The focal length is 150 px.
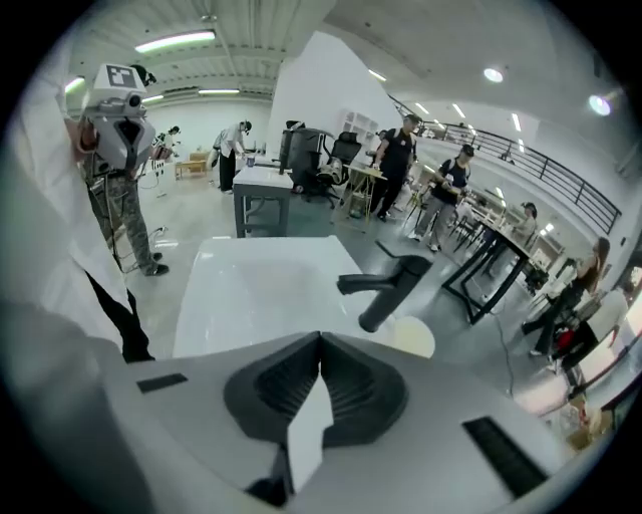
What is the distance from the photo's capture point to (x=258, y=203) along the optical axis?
131.0cm

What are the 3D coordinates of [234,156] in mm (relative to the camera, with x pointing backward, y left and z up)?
(-2241, 1621, 1844)

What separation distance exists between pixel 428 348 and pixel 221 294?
0.37m

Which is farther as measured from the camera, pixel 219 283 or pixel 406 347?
pixel 219 283

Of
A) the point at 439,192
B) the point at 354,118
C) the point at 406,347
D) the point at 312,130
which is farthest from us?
the point at 354,118

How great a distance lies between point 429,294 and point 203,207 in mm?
3128

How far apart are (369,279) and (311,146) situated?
2.55 metres

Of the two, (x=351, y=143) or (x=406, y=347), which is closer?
(x=406, y=347)

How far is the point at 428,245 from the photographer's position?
2004 mm

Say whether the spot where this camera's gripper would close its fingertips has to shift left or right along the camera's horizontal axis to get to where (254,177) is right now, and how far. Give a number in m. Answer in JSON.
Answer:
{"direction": "left", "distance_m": 0.480}

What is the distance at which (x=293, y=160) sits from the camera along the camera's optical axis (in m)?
2.13

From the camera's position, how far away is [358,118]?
9.312ft

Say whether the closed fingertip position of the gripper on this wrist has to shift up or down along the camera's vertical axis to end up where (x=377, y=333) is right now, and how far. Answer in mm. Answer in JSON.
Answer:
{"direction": "down", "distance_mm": 94}

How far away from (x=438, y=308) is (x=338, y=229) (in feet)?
4.26

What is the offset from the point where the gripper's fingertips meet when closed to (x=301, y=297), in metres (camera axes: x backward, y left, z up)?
(-0.210, 0.039, -0.035)

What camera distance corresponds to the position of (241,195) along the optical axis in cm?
88.8

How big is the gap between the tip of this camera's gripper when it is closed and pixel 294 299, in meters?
0.21

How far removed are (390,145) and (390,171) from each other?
356 mm

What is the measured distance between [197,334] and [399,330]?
32.0cm

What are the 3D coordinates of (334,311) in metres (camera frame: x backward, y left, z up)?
(-0.301, -0.024, -0.114)

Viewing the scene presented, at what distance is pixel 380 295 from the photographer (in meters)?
0.23

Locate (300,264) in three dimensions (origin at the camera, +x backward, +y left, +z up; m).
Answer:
(-0.380, 0.056, -0.020)

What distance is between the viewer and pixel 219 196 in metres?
2.35

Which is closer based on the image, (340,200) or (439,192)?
(439,192)

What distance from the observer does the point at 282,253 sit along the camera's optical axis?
1.291 feet

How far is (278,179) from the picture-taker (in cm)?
102.7

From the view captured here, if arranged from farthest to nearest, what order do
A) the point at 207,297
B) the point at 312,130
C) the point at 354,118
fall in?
the point at 354,118, the point at 312,130, the point at 207,297
